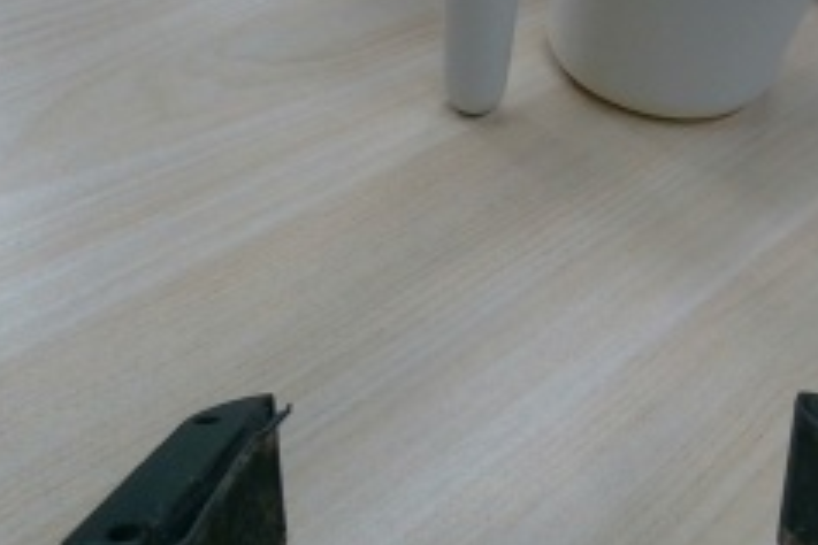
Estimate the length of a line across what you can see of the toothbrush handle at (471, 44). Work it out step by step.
Physical size: about 1.6 cm
Edges: (446, 44), (509, 44)
Size in the image = 509 - 446 = 63 px
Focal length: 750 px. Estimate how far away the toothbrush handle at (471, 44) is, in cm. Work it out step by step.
Distance from the camera = focal length * physical size / size in the image = 750 * 1.6 / 63 = 19.0 cm
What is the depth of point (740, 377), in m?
0.167
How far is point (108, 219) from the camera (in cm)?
17.6
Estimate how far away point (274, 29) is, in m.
0.229
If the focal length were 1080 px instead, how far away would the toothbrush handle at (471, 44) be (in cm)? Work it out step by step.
Distance from the camera = focal length * physical size / size in the image = 1080 * 1.6 / 63 = 27.4 cm
